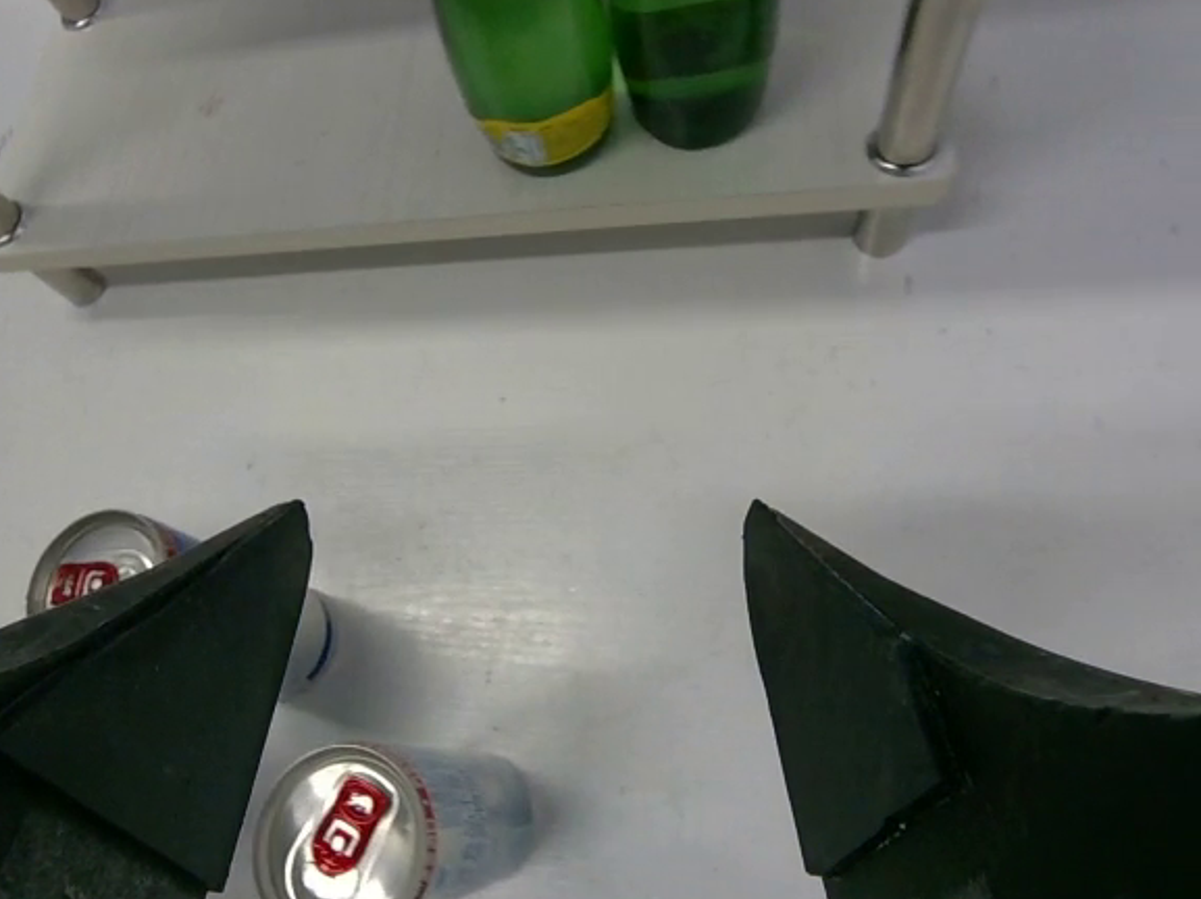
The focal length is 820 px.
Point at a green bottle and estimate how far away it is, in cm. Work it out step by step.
Location: (523, 19)
Edge pixels: (451, 57), (610, 37)
Apparent size = sqrt((610 - 451)^2 + (57 - 37)^2) = 160 px
Actual size: about 6.4 cm
Distance = focal length * actual size / apparent size = 820 * 6.4 / 160 = 32.8 cm
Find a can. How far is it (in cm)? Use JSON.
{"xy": [375, 831], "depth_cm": 22.0}
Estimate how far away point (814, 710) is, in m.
0.106
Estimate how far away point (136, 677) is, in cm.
8.9
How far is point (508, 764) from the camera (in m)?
0.342
